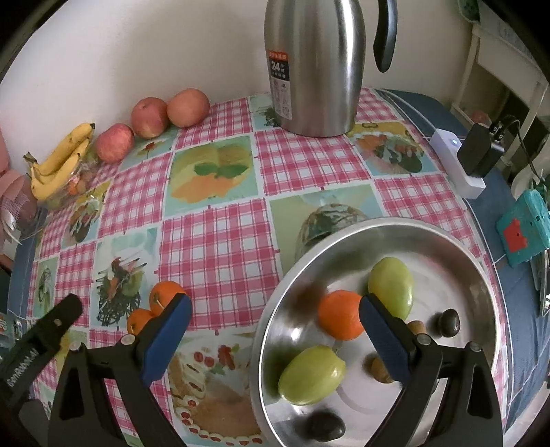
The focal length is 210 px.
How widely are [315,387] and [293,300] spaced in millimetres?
67

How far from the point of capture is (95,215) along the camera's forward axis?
0.243 meters

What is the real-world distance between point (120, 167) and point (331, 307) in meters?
0.390

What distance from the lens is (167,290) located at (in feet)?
0.512

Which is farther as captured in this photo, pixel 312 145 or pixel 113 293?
pixel 312 145

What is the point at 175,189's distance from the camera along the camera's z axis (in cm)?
23.8

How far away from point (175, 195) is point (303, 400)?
246 millimetres

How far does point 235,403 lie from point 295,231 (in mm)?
168

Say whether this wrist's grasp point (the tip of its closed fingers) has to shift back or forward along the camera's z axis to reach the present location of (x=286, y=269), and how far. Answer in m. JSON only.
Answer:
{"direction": "forward", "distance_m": 0.056}

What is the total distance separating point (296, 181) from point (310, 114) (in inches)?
3.80

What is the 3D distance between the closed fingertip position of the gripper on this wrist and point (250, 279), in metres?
0.059

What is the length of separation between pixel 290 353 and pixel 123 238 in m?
0.234

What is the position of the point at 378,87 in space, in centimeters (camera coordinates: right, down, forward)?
(22.4, -31.8, 32.6)

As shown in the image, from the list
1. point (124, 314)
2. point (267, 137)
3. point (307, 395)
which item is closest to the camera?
point (307, 395)

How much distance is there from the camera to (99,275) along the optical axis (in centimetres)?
20.0

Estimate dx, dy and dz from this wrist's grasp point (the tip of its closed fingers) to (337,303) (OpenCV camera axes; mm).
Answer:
(43, 10, 8)

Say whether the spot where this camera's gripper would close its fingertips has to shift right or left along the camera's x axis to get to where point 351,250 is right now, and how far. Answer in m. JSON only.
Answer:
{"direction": "right", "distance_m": 0.062}

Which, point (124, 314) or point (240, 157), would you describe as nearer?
point (124, 314)

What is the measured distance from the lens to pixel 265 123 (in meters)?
0.285

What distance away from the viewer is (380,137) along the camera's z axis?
0.252m

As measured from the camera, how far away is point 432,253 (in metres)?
0.159

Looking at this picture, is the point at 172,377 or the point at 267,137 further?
the point at 267,137

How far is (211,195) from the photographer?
0.748ft

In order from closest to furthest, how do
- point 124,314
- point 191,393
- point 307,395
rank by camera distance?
1. point 307,395
2. point 191,393
3. point 124,314

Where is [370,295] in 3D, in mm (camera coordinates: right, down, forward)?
(49, 30, 97)

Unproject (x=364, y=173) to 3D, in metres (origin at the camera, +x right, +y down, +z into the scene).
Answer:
(0.105, -0.073, 0.222)

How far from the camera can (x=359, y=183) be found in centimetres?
21.6
